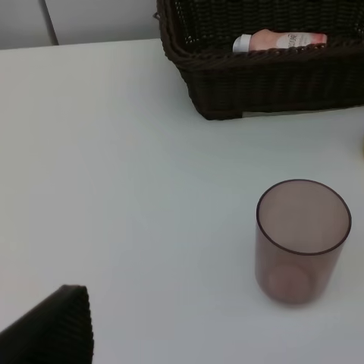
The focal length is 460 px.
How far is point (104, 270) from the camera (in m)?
0.412
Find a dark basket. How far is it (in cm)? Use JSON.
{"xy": [299, 80], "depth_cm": 49.4}
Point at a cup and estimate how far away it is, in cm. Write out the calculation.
Location: (302, 239)
Opposite edges: (301, 304), (304, 180)
Size in pixels = √((304 − 301)² + (304 − 180)²) = 124 px
Actual size ≈ 10.3 cm
Distance from the camera = focal length × actual size ÷ size in pixels = 460 × 10.3 ÷ 124 = 38.2 cm
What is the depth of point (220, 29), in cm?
61.9
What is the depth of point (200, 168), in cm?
49.1
